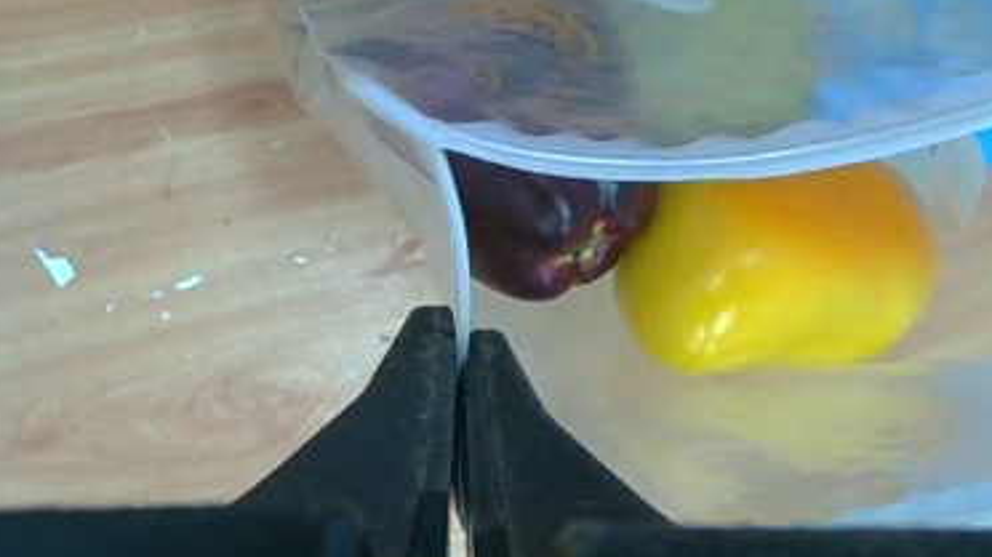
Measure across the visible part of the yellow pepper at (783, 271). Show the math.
Actual size ≈ 8.4 cm
Edge pixels: (616, 289), (937, 255)
Size in the image = √((937 − 616)² + (289 − 255)²) = 323 px
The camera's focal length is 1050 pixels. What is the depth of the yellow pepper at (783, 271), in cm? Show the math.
Depth = focal length × actual size ÷ size in the image = 1050 × 8.4 ÷ 323 = 27.3 cm
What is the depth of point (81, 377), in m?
0.340
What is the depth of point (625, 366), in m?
0.268
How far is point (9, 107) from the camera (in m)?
0.325
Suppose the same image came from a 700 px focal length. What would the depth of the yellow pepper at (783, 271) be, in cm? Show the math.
Depth = focal length × actual size ÷ size in the image = 700 × 8.4 ÷ 323 = 18.2 cm
